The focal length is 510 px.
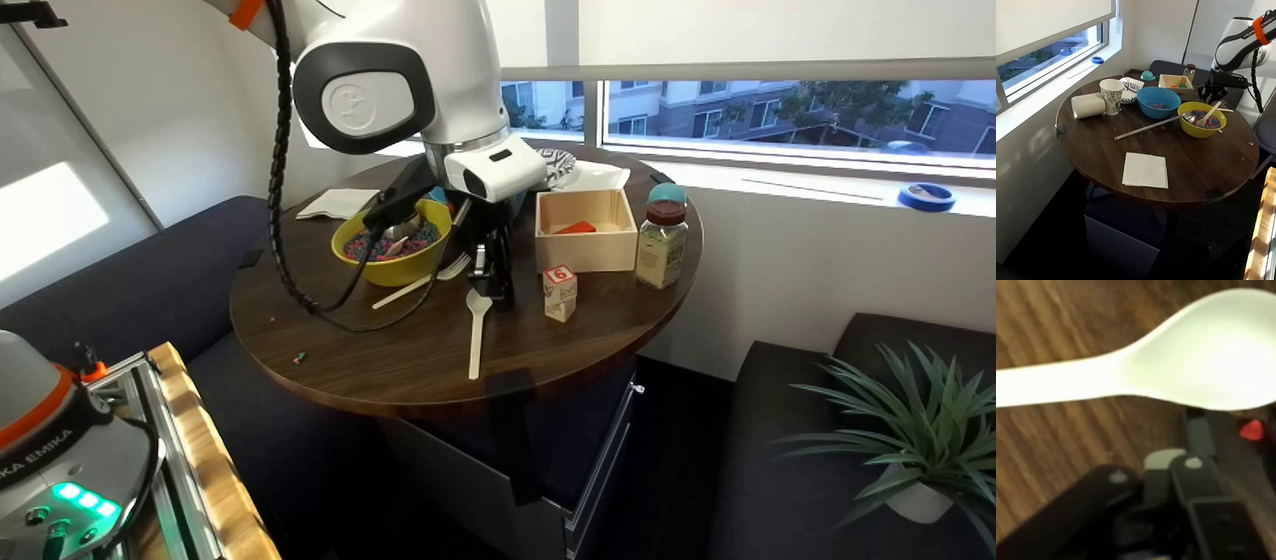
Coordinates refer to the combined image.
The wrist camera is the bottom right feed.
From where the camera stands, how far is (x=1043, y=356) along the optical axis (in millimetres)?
159

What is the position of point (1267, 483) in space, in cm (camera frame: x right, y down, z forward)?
(4.6, 2.2, 18.1)

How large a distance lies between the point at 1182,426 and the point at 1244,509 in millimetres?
60

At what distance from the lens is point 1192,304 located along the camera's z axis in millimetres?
144

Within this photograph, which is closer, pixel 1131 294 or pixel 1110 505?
pixel 1110 505

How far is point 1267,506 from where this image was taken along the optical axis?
0.18 m

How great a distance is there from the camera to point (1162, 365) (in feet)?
0.49

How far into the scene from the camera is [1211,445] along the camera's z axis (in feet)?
0.46

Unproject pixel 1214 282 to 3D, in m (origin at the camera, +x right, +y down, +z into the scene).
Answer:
(0.023, -0.041, 0.149)

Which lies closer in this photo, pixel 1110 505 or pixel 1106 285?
pixel 1110 505

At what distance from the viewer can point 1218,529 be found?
0.314 ft

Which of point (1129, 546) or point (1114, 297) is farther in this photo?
point (1114, 297)

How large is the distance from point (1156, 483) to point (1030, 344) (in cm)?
6.1

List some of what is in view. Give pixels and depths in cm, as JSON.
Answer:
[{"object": "white spoon", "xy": [1227, 349], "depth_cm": 14.6}]

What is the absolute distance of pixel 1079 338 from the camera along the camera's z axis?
0.513 ft

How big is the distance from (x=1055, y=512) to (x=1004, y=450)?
7.2cm

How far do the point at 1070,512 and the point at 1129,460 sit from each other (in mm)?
70

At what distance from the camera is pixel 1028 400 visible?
157mm
